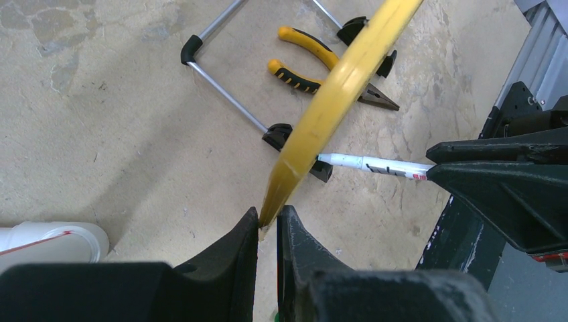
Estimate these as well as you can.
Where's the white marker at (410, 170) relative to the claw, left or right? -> right
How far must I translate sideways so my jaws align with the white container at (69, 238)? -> 11.1 cm to the left
